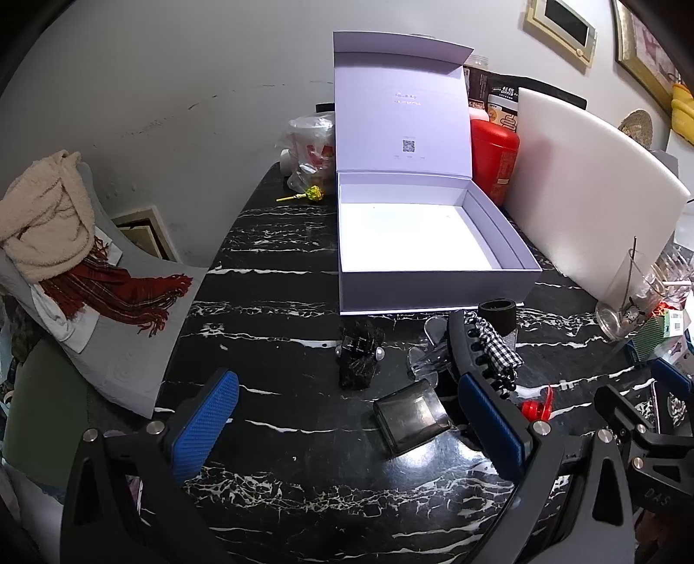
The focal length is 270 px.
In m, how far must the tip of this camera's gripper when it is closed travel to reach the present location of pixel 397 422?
0.075

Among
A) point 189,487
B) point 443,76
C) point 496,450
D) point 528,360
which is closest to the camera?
point 496,450

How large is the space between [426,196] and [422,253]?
0.133 metres

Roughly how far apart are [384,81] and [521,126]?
24.5 cm

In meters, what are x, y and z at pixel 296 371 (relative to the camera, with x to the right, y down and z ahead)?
(-0.044, 0.070, 0.229)

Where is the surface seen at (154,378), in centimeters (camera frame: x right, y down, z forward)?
(-46.3, 20.5, 49.7)

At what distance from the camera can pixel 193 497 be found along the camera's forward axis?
0.466ft

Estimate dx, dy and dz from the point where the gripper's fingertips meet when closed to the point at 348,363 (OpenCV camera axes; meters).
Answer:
(0.002, 0.022, 0.082)

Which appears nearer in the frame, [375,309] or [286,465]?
[286,465]

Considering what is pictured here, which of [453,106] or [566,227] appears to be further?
[453,106]

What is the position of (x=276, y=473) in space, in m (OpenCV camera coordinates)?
(-0.054, 0.139, 0.167)

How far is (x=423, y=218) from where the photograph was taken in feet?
1.269

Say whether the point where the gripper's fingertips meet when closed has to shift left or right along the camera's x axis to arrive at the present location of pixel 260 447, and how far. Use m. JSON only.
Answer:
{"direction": "left", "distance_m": 0.069}

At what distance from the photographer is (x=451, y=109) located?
335 millimetres

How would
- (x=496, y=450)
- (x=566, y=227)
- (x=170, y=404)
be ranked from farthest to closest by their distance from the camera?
(x=566, y=227)
(x=170, y=404)
(x=496, y=450)

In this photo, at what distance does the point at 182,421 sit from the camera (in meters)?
0.068

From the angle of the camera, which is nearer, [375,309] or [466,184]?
[375,309]

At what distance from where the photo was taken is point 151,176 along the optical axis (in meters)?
0.585

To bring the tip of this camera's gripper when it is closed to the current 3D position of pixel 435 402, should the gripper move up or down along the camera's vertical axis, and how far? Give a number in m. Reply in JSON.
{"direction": "down", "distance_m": 0.043}

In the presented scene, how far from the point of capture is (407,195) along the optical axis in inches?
15.84

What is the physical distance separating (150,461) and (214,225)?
0.804 metres

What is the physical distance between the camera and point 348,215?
1.274ft

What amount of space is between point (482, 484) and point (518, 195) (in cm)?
44.6

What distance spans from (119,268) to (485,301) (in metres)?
0.876

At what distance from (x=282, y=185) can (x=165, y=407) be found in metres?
0.431

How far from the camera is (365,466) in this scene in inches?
6.81

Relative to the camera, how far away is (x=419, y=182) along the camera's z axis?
1.268 ft
